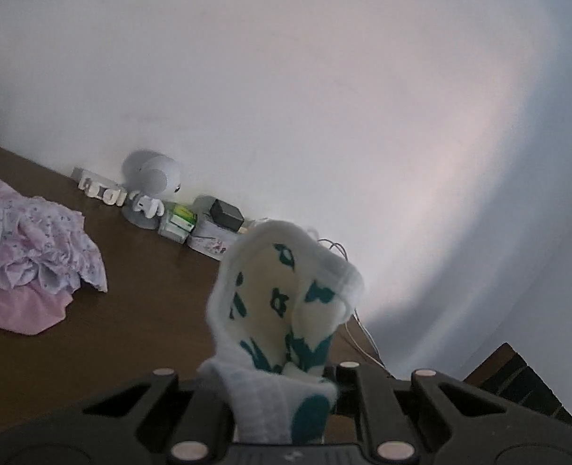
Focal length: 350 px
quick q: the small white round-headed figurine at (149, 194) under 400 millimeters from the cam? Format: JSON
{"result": false}
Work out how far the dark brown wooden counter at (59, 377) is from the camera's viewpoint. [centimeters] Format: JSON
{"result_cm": 26.5}
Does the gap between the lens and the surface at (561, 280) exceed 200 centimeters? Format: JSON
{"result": false}
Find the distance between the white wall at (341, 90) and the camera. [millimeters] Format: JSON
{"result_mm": 679}
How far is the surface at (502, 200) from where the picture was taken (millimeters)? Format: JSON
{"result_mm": 899}
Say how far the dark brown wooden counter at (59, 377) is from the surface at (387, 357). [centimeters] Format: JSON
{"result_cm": 101.7}
